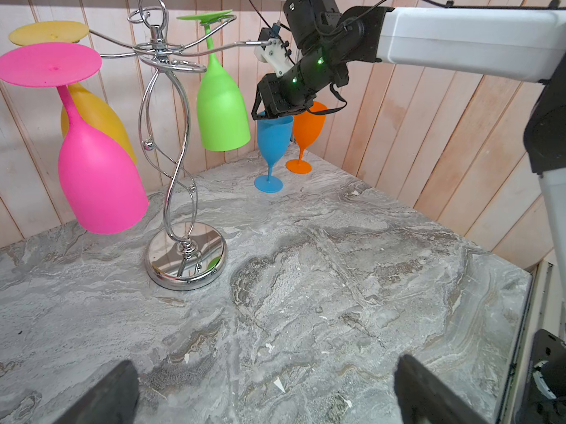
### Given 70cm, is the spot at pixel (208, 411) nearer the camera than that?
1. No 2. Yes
2.

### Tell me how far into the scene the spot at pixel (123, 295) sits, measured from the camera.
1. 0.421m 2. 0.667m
1.

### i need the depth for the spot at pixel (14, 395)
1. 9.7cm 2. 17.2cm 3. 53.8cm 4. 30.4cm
4.

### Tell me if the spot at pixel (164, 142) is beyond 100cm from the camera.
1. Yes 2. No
2.

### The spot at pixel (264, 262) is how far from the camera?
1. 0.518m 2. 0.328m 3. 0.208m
1.

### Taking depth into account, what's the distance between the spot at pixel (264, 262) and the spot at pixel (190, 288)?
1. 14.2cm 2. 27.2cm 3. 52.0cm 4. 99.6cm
1.

